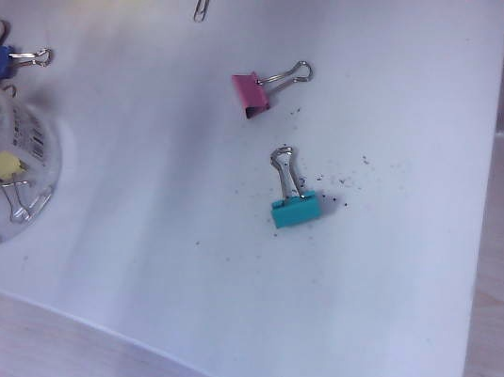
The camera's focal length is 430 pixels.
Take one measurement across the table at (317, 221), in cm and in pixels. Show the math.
Real size: about 26.2 cm
Opposite edges: (36, 221), (481, 221)
Apparent size = 481 - 36 = 445 px
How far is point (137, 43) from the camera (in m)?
0.30
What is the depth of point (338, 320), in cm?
22.1
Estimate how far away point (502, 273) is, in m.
0.27
